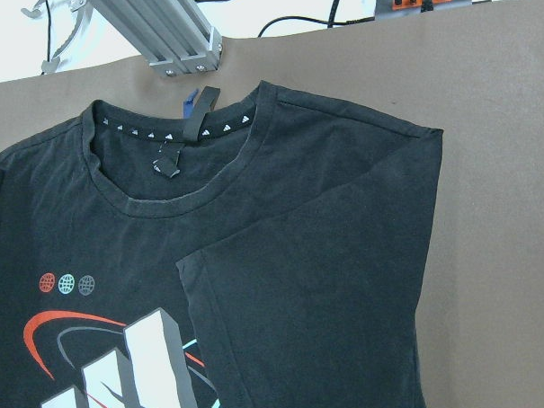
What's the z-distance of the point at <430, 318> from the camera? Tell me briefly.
Somewhere near 27.7 centimetres.
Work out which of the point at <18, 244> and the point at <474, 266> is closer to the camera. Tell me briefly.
Closer: the point at <474, 266>
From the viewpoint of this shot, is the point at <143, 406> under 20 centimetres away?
Nope.
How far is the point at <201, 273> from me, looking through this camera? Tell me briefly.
Around 33.7 centimetres.
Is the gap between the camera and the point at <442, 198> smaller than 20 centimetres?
Nope.
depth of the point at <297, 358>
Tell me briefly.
I'd say 29.4 centimetres.
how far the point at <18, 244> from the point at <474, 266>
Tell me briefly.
The distance is about 40.9 centimetres.
